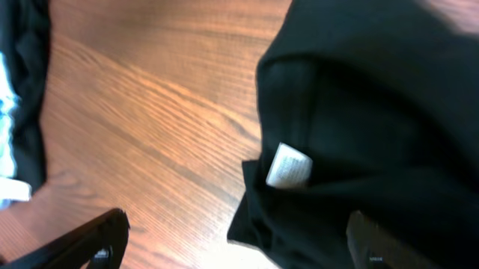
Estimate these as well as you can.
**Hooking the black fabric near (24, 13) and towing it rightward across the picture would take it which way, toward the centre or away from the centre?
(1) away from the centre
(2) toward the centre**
(2) toward the centre

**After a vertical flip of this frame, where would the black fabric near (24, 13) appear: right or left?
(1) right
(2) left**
(2) left

